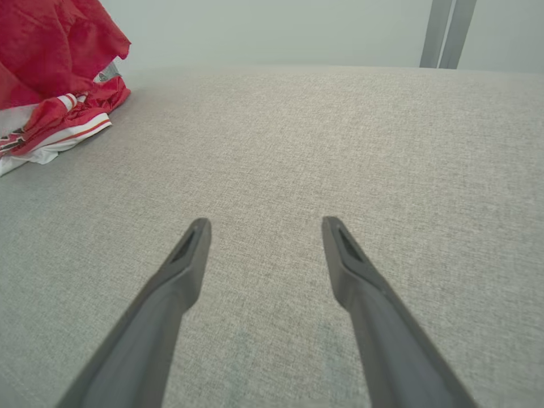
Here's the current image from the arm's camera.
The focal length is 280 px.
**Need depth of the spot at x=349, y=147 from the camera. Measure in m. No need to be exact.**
0.25 m

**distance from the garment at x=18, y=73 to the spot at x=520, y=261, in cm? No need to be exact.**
45 cm

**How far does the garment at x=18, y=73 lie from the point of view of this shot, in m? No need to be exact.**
0.27 m

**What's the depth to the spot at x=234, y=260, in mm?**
192 mm

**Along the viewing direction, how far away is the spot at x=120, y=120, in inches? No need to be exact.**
14 in

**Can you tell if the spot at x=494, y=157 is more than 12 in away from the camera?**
No

